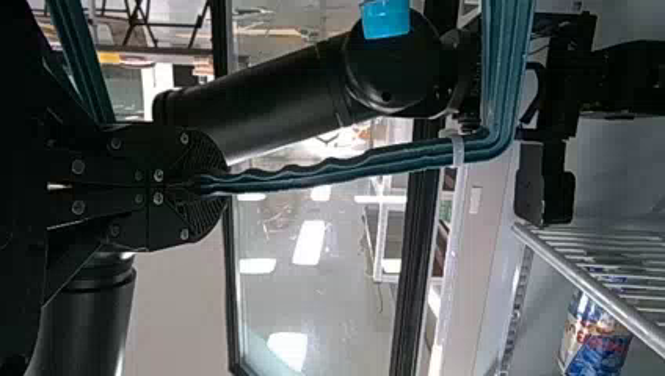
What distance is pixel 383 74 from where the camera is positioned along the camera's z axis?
0.792 ft

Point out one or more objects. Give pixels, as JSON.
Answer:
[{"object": "round joint", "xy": [392, 68]}]

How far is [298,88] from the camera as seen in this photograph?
0.867ft

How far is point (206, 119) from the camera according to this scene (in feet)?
0.904

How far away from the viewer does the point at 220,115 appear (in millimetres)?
273
